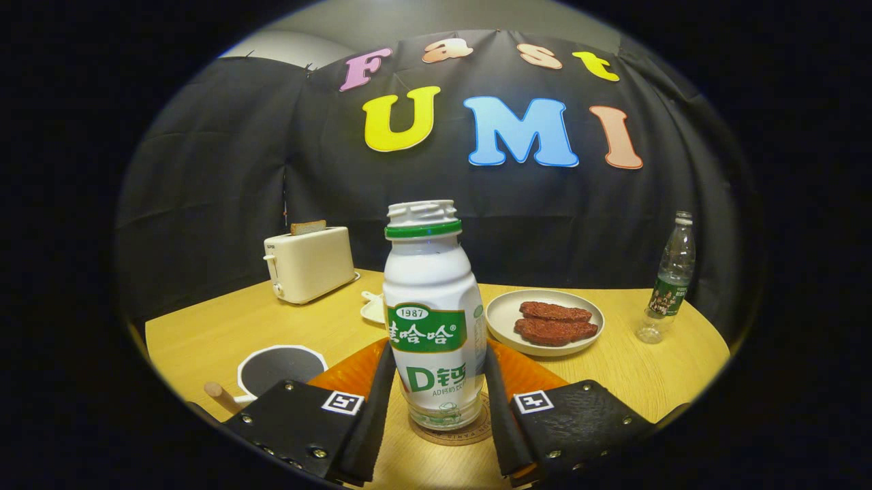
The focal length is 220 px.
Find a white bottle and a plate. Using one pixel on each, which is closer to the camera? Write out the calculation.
White bottle: at (434, 310), depth: about 9.8 cm
Plate: at (504, 308), depth: about 37.2 cm
Comparison: 9.8 < 37.2
Answer: white bottle
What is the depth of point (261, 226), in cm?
86.2
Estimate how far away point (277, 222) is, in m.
0.942
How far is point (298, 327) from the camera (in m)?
0.342
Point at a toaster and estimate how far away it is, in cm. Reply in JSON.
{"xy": [310, 266], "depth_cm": 46.4}
